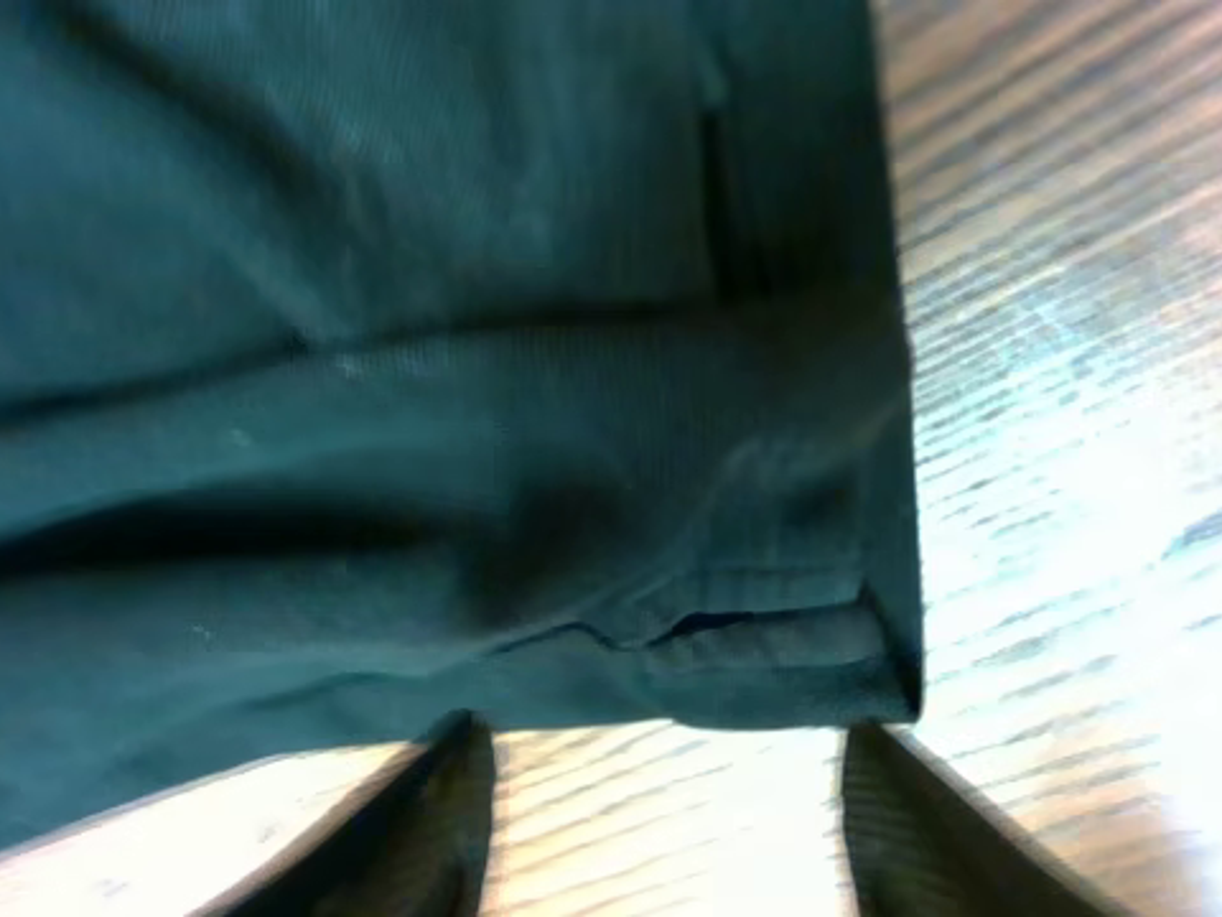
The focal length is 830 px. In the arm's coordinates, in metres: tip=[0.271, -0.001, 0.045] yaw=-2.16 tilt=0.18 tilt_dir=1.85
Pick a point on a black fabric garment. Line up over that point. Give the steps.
Black fabric garment: at (385, 360)
Spot straight below the gripper: (699, 517)
Error right in the picture ~ -0.049 m
Error up in the picture ~ 0.024 m
Picture right, in the arm's axes = (cos(yaw), sin(yaw)) = (cos(-2.16), sin(-2.16)) = (-0.556, -0.831)
Picture up, in the arm's axes = (-sin(yaw), cos(yaw)) = (0.831, -0.556)
Move = error right * picture right + error up * picture up = -0.049 * (-0.556, -0.831) + 0.024 * (0.831, -0.556) = (0.047, 0.027) m
Goal = tip + move = (0.271, -0.001) + (0.047, 0.027) = (0.318, 0.026) m
Distance to move = sqrt(0.047**2 + 0.027**2) = 0.054 m
Lined up already (within 0.02 m)? 0.054 >= 0.02, so no
